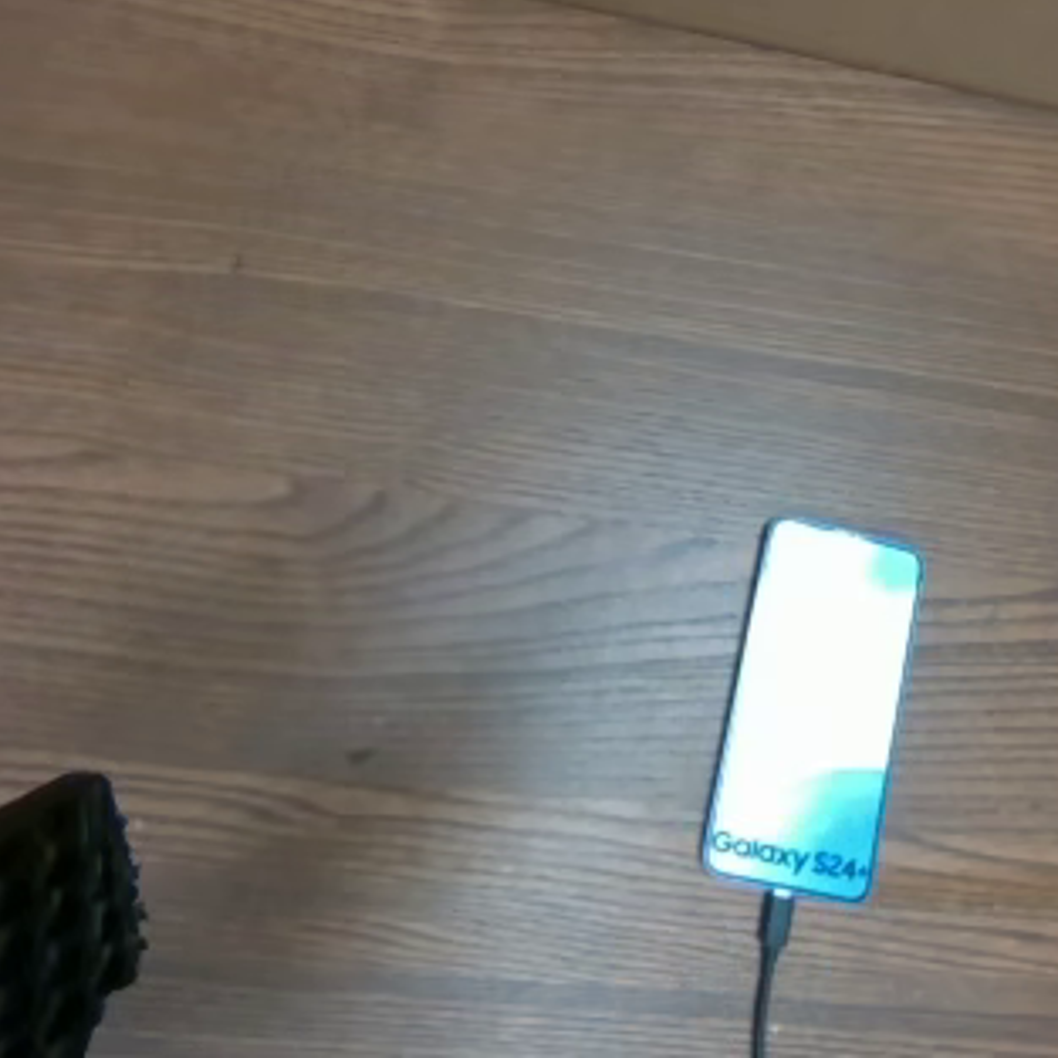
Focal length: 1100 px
### With the gripper at the image centre, which of its sides is less likely to bump the phone, left or right?
Left

### In a selfie-style mirrored version of this photo, is the phone on the left side?
Yes

